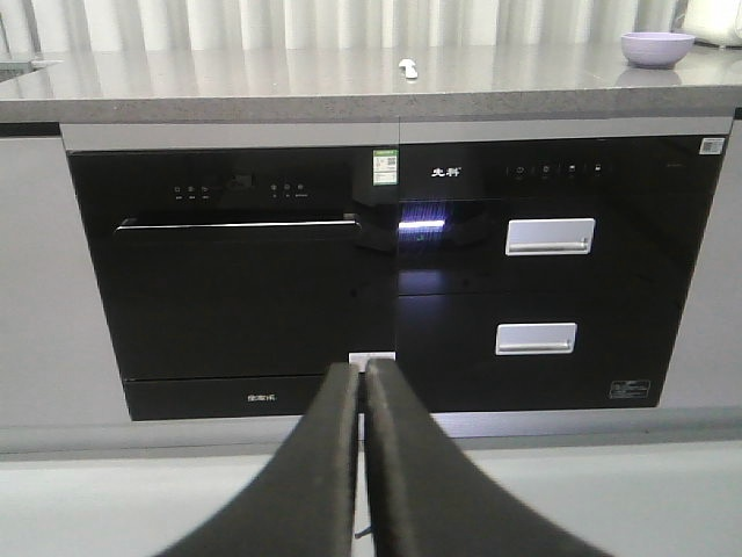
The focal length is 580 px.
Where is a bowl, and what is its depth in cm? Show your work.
Location: (645, 49)
Opposite edges: (657, 33), (657, 67)
Span in the image = 67 - 33 = 34 px
Real span ≈ 6.2 cm
Distance from the camera = focal length * real span / span in the image = 580 * 6.2 / 34 = 105.8 cm
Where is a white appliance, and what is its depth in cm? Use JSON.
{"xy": [712, 20], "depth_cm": 134.6}
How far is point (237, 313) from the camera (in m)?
1.140
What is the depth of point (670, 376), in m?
1.245
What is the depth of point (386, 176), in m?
1.016
